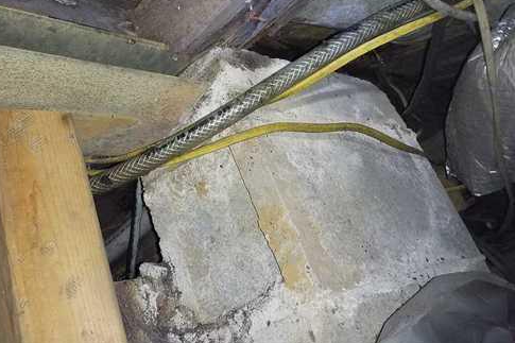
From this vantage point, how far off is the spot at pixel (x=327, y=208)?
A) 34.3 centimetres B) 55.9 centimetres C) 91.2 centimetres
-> C)
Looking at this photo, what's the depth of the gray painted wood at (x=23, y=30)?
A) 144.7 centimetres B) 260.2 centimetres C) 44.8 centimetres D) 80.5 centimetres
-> D)
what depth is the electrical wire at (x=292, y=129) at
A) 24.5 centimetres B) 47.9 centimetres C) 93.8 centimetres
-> C)
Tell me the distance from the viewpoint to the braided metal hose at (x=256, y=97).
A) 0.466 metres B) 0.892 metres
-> B)
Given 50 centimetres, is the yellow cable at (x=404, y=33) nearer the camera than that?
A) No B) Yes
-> A)
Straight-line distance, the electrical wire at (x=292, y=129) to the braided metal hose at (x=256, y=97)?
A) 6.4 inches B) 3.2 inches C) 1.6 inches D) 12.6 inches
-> B)
